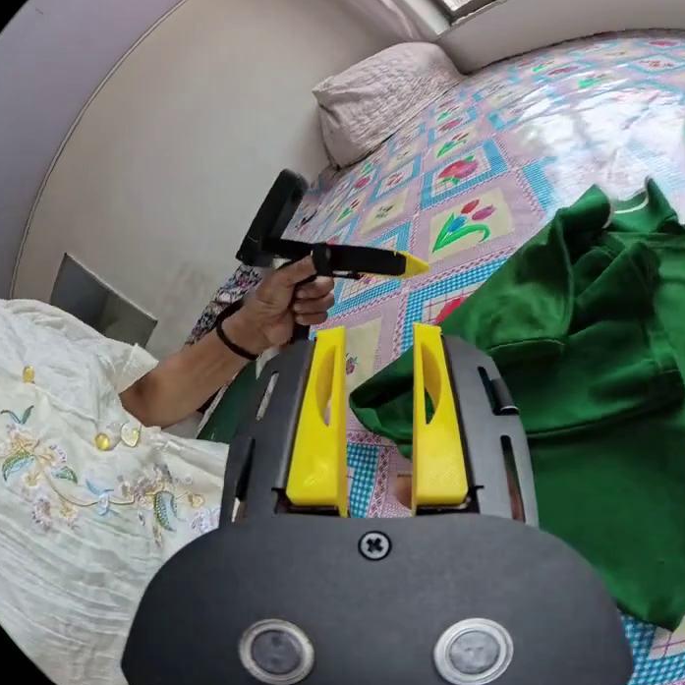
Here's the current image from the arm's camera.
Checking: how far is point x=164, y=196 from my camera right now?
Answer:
~185.0 cm
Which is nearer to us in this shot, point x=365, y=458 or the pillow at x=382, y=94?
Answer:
point x=365, y=458
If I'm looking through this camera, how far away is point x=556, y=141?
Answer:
~37.4 cm
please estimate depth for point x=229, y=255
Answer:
~235.7 cm
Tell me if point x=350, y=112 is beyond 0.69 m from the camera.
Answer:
yes
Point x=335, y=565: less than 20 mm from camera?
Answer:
no
